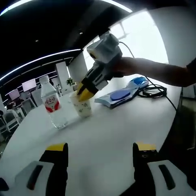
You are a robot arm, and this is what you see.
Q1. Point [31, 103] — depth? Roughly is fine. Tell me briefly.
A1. Maybe 194 cm.

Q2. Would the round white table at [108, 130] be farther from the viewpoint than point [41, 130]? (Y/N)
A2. N.

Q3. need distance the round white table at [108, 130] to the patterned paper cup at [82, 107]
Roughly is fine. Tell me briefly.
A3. roughly 12 cm

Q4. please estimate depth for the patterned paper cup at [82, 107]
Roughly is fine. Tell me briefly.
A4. It's about 27 cm away.

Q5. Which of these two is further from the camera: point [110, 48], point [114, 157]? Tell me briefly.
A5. My answer is point [110, 48].

